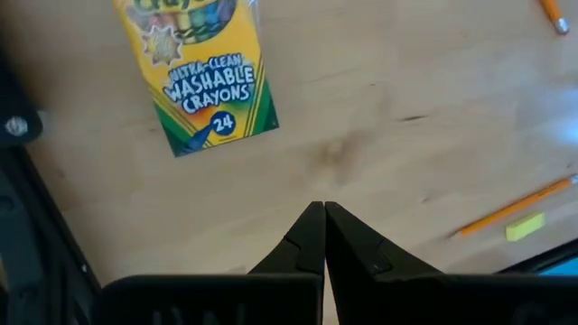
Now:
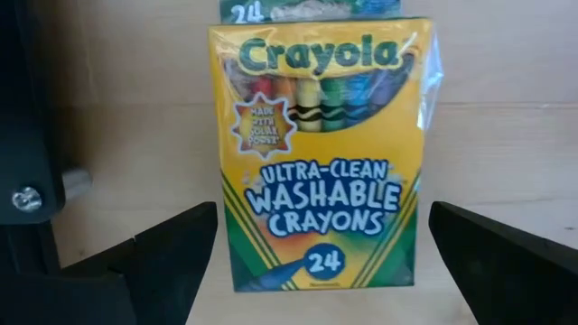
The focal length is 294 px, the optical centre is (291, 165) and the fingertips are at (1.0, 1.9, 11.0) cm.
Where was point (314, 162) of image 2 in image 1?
[198, 62]
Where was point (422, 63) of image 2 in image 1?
out of view
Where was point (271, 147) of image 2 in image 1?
[170, 58]
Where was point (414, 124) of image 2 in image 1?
[250, 27]
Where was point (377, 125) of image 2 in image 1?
[228, 33]
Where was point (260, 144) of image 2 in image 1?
[164, 57]
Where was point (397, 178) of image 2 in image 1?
[248, 62]
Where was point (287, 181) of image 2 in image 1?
[186, 77]
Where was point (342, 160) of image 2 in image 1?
[214, 57]
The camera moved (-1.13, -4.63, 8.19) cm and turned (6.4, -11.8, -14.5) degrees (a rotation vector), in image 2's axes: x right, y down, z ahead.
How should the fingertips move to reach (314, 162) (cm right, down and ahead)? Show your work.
Match in image 1: (198, 62)
Lens distortion: small
Corrected for the turn = (198, 62) rotated by (-6.4, 11.8, 14.5) degrees = (285, 89)
Shift in y = 89 − 162 = -73 px
Pixels from centre = 89 − 165 = -76 px
Depth = (focal length × move down − pixels from centre × move ahead) ÷ shift = (294 × (-4.63) − (-76) × 8.19) ÷ (-73) = (-1361.22 − (-622.44)) ÷ (-73) = -738.78 ÷ (-73) = 10.1 cm
Right of the camera = (x − centre x) × depth ÷ focal length = (314 − 291) × 10.1 ÷ 294 = 0.8 cm
Down from the camera = (y − centre y) × depth ÷ focal length = (162 − 165) × 10.1 ÷ 294 = -0.1 cm
From the fingertips = (right, down, depth) − fingertips = (0.8, -0.1, 10.1) − (1.0, 1.9, 11.0) = (-0.2, -2.0, -0.9) cm
Between the fingers? no
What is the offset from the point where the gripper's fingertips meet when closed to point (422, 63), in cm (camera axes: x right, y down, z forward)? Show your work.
Match in image 1: out of view, so can't triangulate
Depth by eye ≈ 9.2 cm
Right of the camera = (x − centre x) × depth ÷ focal length = (422 − 291) × 9.2 ÷ 294 = 4.1 cm
Down from the camera = (y − centre y) × depth ÷ focal length = (63 − 165) × 9.2 ÷ 294 = -3.2 cm
From the fingertips = (right, down, depth) − fingertips = (4.1, -3.2, 9.2) − (1.0, 1.9, 11.0) = (3.1, -5.1, -1.8) cm
Between the fingers? no
